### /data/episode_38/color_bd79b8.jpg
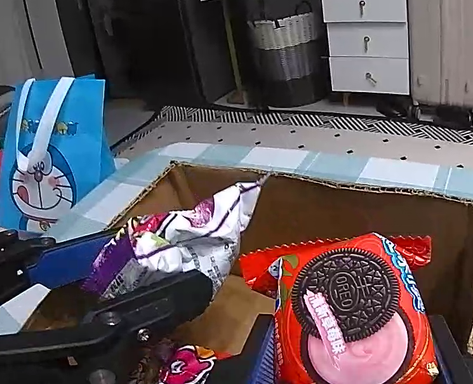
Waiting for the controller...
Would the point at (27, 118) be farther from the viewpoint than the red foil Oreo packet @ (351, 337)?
Yep

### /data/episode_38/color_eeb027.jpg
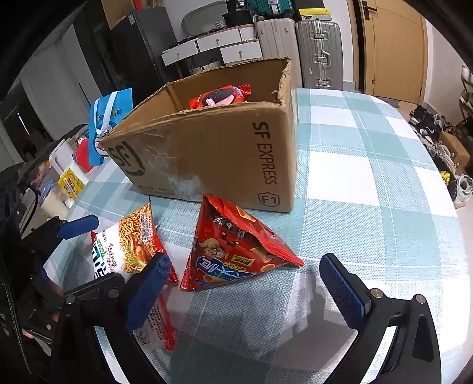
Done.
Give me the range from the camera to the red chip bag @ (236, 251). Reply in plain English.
About 0.11 m from the camera.

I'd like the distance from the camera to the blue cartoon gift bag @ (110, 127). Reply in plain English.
Somewhere near 0.49 m.

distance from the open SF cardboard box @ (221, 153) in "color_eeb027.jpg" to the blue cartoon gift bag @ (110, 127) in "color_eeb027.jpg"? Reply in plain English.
My estimate is 0.65 m.

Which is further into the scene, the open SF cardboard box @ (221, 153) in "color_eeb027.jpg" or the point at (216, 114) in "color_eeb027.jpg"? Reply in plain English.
I'd go with the open SF cardboard box @ (221, 153) in "color_eeb027.jpg".

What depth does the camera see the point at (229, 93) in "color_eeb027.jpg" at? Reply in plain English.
Depth: 0.15 m.

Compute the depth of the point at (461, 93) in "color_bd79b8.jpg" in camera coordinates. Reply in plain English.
About 1.50 m from the camera.

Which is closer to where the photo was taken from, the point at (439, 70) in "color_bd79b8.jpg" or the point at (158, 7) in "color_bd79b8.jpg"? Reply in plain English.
Looks like the point at (439, 70) in "color_bd79b8.jpg".

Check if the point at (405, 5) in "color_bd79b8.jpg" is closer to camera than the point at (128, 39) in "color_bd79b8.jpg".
Yep

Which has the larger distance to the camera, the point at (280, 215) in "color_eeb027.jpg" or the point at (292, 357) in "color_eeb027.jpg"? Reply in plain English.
Looks like the point at (280, 215) in "color_eeb027.jpg".

